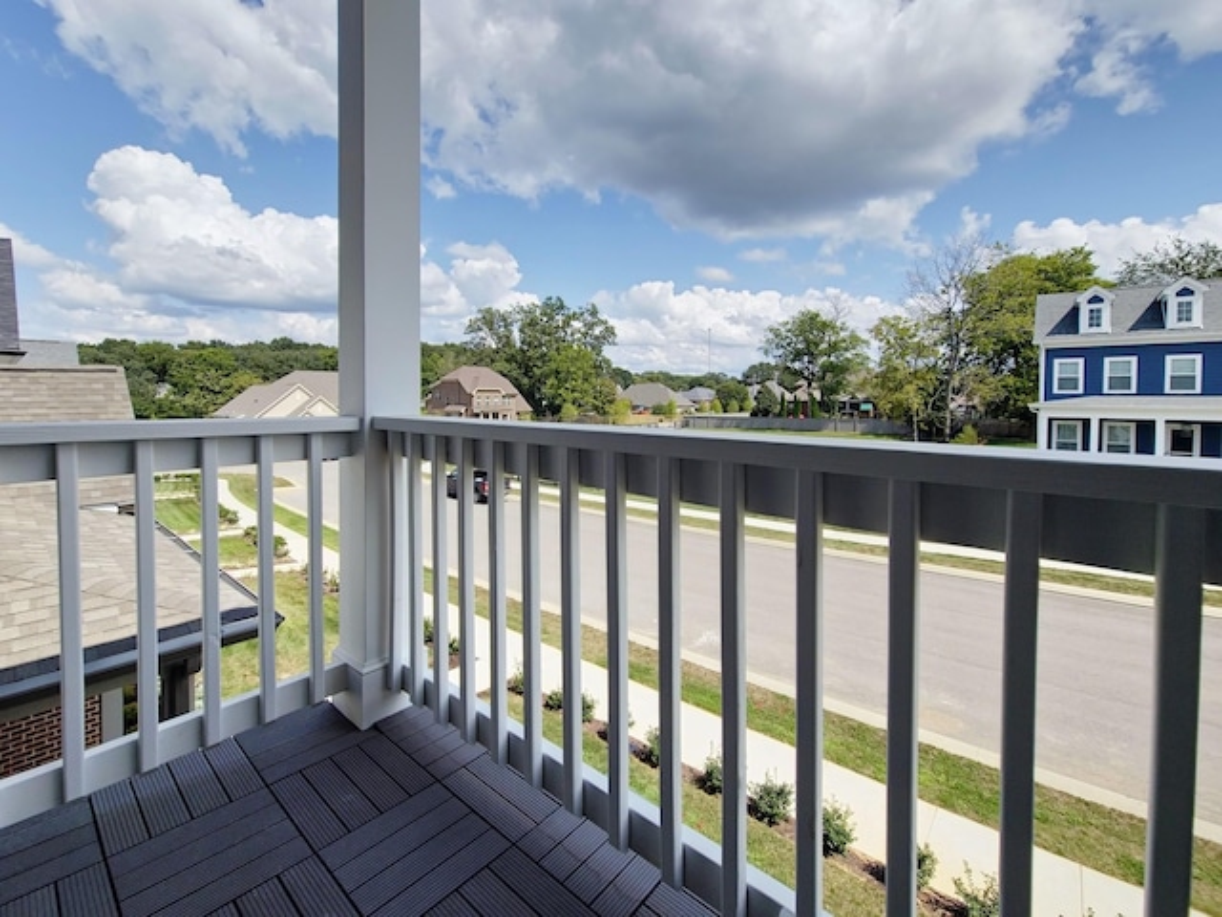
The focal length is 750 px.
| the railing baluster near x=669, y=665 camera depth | 1.42 meters |
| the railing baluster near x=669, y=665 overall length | 0.80 meters |
